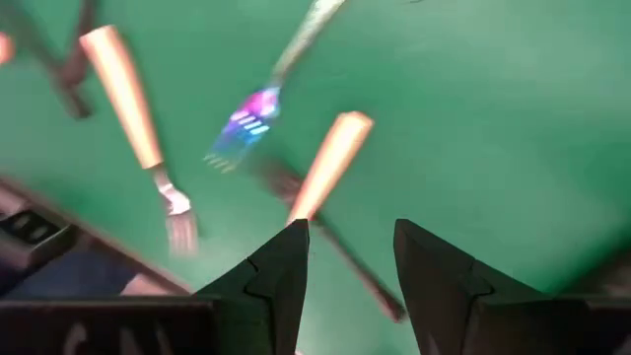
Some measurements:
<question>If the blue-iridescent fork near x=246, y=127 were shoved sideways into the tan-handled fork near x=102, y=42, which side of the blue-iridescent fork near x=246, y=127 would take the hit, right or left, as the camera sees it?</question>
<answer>Left.</answer>
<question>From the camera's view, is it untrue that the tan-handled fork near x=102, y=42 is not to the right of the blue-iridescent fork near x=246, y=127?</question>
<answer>No.</answer>
